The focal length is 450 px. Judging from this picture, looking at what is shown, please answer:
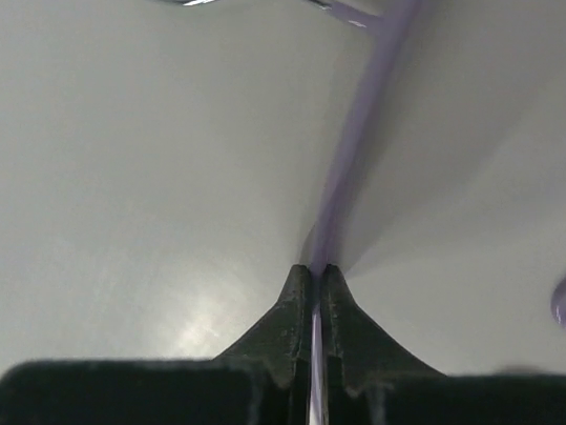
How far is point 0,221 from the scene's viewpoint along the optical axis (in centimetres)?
17.1

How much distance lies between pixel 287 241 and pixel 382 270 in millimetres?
33

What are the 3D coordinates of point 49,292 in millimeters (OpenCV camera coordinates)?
(-90, 31, 182)

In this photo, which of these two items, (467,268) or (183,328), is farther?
(183,328)

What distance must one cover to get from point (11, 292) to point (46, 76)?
0.092 metres

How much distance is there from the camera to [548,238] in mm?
129

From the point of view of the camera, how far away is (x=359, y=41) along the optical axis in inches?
4.65

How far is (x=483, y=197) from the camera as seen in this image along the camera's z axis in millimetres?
128

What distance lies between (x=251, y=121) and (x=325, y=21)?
35 millimetres

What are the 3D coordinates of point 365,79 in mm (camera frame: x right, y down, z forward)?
(23, -36, 122)

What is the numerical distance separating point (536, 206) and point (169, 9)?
11.7cm

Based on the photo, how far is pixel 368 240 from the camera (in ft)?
0.468

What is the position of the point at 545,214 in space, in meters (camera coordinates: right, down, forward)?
(0.077, 0.000, 0.126)

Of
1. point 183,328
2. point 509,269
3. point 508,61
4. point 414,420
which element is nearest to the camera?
point 414,420

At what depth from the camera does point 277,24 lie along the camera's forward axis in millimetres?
121

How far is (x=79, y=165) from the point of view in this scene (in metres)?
0.153

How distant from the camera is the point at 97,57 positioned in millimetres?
136

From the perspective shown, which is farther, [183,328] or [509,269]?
[183,328]

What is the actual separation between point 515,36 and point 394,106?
3.4cm

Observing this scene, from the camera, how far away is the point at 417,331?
0.505 feet

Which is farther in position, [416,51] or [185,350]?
[185,350]

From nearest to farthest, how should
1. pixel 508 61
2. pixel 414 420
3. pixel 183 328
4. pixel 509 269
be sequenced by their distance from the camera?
pixel 414 420
pixel 508 61
pixel 509 269
pixel 183 328

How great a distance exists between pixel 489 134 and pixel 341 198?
4.6 centimetres
